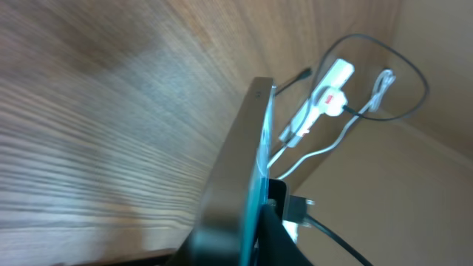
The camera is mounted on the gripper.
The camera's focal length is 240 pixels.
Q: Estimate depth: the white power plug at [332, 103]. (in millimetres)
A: About 452 mm
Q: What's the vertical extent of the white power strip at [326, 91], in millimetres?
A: About 46 mm
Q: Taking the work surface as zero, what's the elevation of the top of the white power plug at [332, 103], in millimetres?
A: About 61 mm
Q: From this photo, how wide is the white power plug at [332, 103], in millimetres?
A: About 46 mm
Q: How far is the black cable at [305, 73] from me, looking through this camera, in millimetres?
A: About 419 mm
